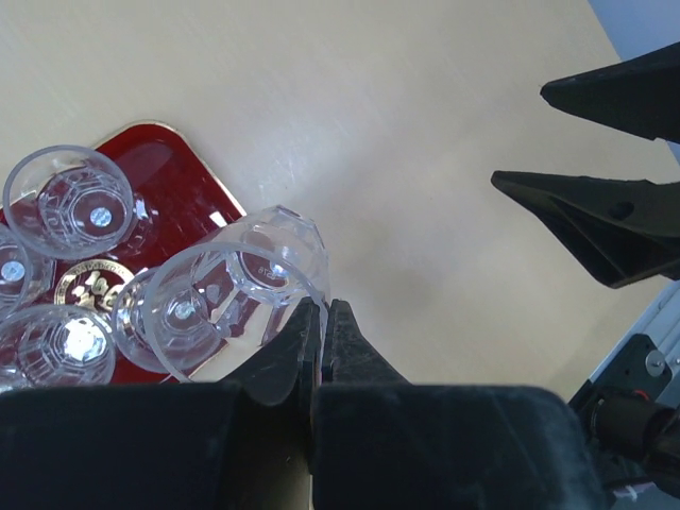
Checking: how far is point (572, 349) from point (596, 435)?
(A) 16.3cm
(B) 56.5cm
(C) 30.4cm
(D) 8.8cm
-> (D) 8.8cm
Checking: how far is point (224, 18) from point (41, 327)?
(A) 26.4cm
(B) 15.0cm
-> (A) 26.4cm
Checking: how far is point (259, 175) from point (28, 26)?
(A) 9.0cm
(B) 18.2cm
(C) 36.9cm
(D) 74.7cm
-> (B) 18.2cm
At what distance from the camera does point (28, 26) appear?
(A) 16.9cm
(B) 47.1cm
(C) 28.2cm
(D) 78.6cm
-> (C) 28.2cm
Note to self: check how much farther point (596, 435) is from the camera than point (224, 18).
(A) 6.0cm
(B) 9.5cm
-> (B) 9.5cm
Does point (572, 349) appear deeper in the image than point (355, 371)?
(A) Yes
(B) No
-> (A) Yes
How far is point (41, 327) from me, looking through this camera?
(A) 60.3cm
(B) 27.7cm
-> (B) 27.7cm
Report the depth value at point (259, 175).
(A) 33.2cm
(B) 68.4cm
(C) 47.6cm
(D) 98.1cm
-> (A) 33.2cm
